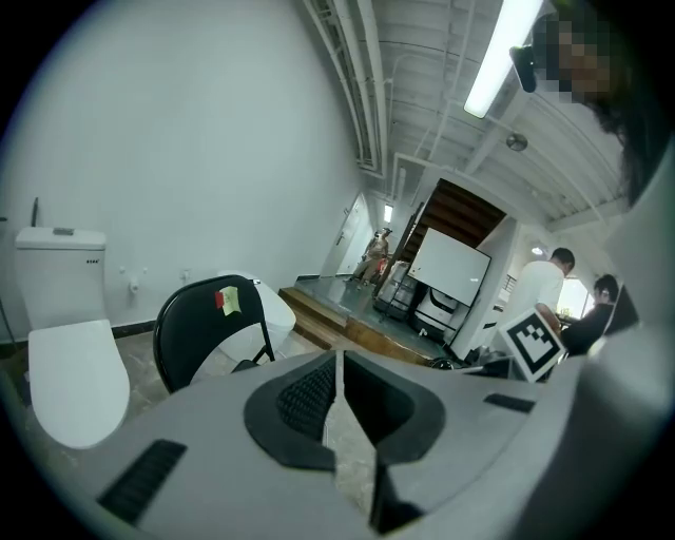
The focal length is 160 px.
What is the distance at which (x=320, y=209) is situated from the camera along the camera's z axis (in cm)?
218.9

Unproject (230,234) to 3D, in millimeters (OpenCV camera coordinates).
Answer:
(-870, -303, 1097)

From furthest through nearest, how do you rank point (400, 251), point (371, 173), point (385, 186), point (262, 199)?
point (400, 251)
point (385, 186)
point (371, 173)
point (262, 199)

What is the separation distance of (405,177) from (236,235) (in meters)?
2.978

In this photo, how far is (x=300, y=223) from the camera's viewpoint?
1913 mm

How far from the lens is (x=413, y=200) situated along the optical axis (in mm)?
3096

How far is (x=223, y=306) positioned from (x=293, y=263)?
1878 millimetres

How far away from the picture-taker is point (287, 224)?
1.701 m

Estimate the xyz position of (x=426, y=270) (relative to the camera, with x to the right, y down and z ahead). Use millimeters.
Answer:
(1401, -38, 2403)

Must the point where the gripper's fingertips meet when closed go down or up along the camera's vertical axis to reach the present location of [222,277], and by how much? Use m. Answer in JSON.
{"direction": "up", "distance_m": 0.039}

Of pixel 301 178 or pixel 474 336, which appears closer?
pixel 301 178

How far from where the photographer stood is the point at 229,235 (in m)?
1.091

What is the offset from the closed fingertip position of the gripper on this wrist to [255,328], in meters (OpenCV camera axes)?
(-0.522, 0.286, 0.763)

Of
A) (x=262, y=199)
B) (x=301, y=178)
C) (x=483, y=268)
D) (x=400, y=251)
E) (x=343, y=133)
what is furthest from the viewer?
(x=400, y=251)

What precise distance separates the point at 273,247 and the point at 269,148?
3.226 ft

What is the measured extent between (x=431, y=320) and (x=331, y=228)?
2484mm

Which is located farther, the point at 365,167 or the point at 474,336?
the point at 365,167

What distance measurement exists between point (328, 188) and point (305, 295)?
5.304ft

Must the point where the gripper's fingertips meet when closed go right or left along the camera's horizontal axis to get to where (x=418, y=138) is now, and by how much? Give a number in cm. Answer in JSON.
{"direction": "right", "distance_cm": 108.3}

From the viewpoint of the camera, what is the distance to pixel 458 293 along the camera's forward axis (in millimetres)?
2249

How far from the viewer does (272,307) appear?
104.5cm

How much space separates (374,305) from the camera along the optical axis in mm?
3080

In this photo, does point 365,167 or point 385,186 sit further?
point 385,186

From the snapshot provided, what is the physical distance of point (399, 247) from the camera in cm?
391.8

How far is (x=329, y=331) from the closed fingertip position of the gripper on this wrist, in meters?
1.858

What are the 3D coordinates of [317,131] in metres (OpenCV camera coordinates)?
(-0.236, -1.499, 1.345)

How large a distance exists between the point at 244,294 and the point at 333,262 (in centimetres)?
338.5
